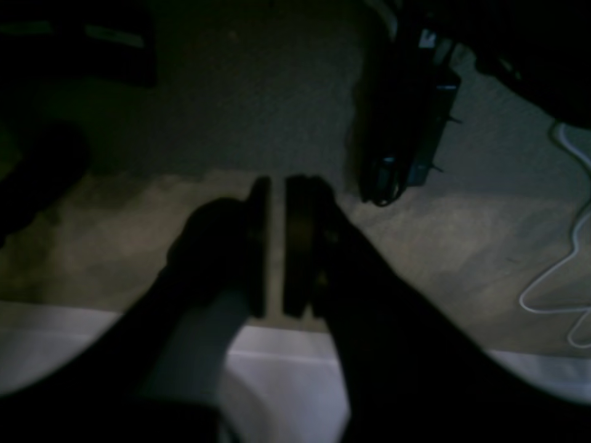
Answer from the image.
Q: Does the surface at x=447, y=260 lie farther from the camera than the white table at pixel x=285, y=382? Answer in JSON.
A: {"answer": false}
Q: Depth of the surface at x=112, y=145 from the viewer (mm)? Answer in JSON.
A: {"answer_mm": 658}
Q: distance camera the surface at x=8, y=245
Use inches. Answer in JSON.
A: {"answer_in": 34.9}
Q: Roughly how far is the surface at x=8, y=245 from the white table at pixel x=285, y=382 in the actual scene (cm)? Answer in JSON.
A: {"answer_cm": 89.0}
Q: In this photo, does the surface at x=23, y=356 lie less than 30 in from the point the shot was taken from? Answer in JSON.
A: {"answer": false}
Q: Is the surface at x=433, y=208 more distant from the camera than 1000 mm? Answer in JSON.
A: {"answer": false}
